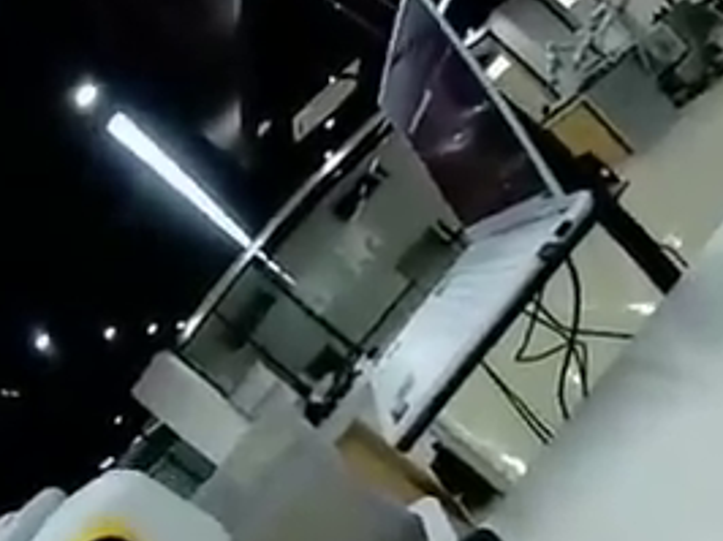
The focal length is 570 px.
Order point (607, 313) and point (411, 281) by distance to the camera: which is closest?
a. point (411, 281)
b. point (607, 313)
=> b. point (607, 313)
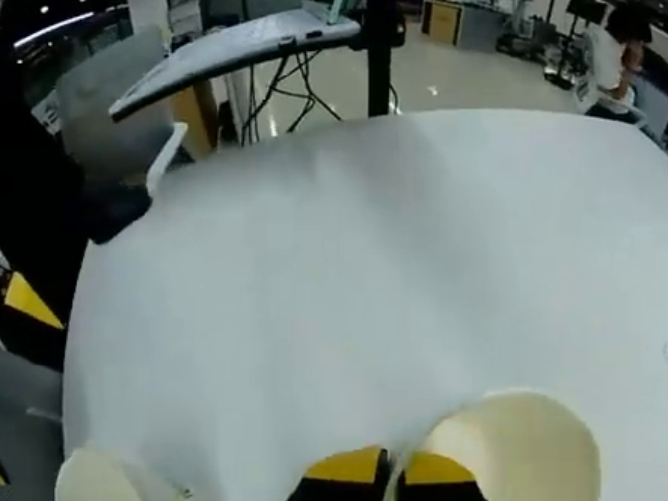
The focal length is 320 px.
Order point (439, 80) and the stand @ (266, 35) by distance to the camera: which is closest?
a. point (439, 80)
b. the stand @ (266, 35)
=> b. the stand @ (266, 35)
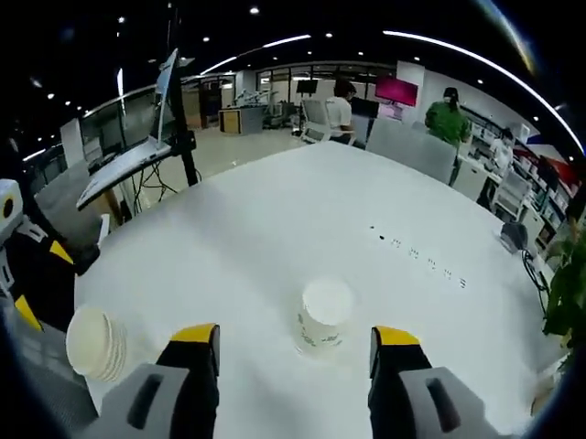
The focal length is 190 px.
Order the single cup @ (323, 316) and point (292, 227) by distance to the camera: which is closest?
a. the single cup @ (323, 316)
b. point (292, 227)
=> a. the single cup @ (323, 316)
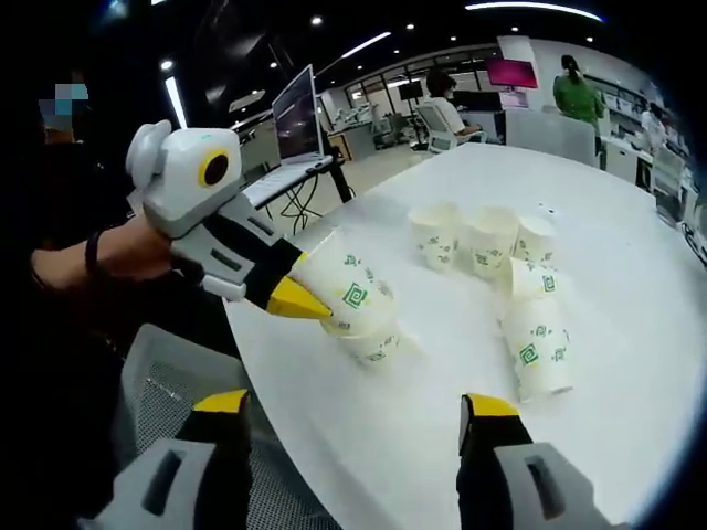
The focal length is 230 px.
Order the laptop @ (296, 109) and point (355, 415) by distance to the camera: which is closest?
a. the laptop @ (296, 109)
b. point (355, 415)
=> b. point (355, 415)
